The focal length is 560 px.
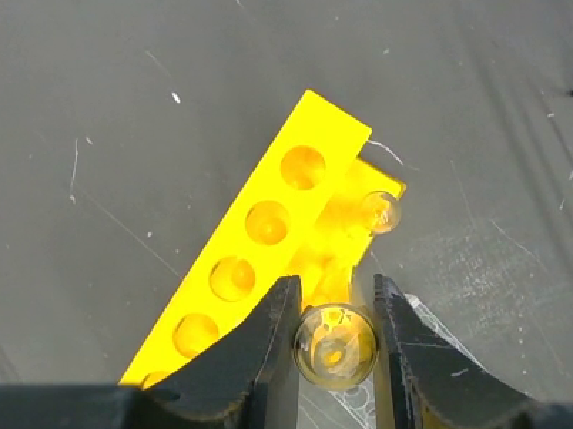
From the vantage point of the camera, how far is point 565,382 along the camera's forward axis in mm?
349

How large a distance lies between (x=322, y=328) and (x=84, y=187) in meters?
0.285

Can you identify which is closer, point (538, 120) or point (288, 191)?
point (288, 191)

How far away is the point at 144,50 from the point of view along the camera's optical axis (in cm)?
37.6

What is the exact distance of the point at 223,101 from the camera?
371 mm

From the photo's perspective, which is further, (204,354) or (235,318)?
(235,318)

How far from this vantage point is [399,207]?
0.358m

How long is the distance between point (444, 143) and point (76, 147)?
9.45 inches

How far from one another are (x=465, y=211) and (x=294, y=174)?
0.470 feet

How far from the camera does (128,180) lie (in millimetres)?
368

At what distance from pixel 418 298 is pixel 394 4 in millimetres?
199

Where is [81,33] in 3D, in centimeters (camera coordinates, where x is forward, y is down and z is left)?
(37.8, -11.9, 13.4)

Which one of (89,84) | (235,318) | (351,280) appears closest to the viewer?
(235,318)

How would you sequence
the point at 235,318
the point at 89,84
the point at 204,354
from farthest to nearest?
the point at 89,84, the point at 235,318, the point at 204,354

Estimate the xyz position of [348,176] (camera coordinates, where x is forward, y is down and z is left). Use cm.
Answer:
(34.9, -2.4, -3.9)

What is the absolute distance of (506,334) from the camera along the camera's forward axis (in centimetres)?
35.3

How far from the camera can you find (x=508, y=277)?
0.356 meters

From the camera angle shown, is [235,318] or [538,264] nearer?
[235,318]

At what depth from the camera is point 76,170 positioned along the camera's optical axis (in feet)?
1.211

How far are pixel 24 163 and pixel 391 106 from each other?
0.240 m

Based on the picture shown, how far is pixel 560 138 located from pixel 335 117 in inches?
7.25

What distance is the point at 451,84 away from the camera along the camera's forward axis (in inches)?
14.52

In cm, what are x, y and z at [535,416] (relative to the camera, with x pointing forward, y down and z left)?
(3.6, 1.4, -1.7)
